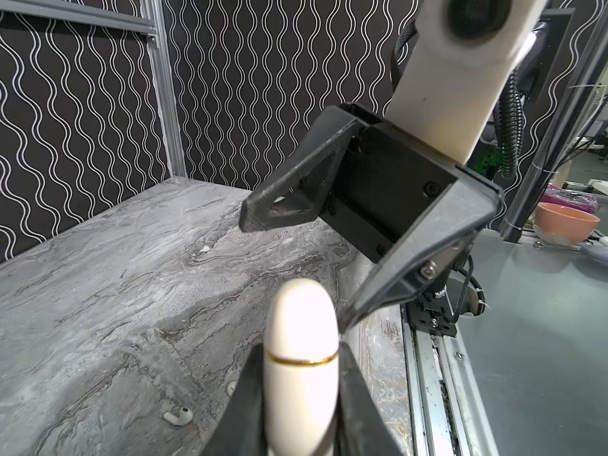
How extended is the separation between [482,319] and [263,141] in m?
0.66

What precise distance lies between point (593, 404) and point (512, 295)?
0.588ft

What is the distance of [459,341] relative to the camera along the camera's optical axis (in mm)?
406

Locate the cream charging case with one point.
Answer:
[301,316]

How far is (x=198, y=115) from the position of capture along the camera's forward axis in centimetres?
78.9

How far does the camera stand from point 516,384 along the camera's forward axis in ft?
1.18

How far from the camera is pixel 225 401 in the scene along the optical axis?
0.32m

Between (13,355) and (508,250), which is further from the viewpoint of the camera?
(508,250)

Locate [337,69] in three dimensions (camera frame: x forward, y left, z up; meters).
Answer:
(0.614, -0.083, 0.370)

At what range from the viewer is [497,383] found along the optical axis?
1.177ft

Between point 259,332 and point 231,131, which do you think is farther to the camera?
point 231,131

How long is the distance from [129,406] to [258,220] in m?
0.33

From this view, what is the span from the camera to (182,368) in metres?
0.34

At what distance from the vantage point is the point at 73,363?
336mm

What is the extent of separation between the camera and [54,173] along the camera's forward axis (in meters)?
0.55

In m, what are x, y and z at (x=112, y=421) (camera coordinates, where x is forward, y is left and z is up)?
(0.291, 0.210, -0.198)

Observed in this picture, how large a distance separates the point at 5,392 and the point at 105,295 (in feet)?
0.47

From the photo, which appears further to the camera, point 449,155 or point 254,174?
point 254,174
